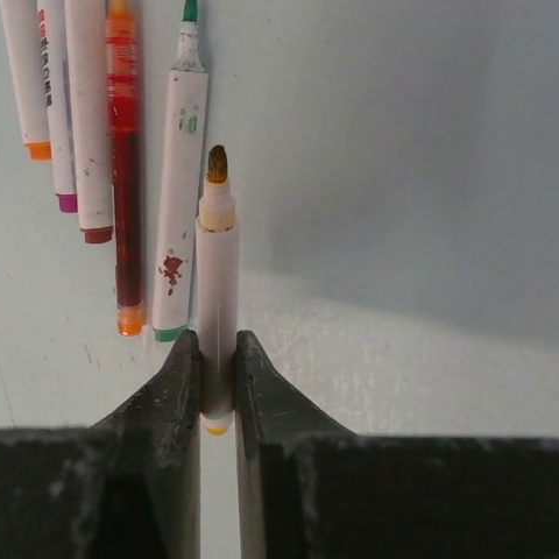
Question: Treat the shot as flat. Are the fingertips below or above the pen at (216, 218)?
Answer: below

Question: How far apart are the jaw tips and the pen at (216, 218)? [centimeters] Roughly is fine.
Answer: 6 centimetres

